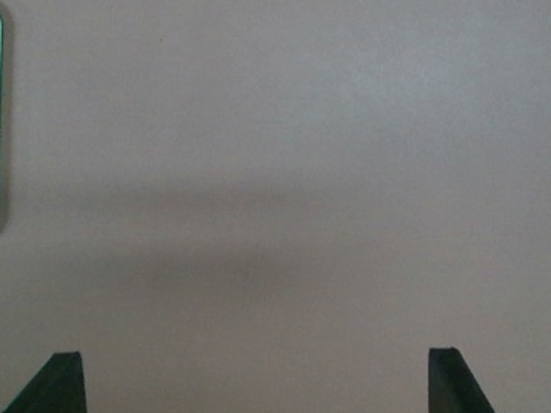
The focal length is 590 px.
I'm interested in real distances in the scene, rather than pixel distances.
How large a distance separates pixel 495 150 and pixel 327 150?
0.572 ft

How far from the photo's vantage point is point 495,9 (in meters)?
0.576

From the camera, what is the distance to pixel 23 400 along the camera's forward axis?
0.131 metres

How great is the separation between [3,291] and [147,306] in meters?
0.159

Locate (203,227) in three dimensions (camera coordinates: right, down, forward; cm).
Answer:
(-7.6, 2.1, 62.9)

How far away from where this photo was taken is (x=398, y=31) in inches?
23.06

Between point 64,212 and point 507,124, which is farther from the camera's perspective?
point 64,212

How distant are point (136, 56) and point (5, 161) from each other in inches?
7.16

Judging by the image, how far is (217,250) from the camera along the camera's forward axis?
632mm

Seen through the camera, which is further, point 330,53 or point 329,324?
point 329,324

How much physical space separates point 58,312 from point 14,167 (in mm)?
164

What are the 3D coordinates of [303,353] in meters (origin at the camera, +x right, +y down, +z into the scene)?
(0.030, 0.155, 0.641)

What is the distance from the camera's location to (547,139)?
1.940ft

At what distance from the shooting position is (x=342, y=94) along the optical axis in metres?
0.599

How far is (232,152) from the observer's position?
0.616m

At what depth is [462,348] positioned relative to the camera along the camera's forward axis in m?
0.629

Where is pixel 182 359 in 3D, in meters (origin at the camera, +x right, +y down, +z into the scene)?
(-0.099, 0.162, 0.652)

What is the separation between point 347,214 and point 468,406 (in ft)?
1.632

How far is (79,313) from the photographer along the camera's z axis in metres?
0.652

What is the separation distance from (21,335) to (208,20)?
39.5 cm
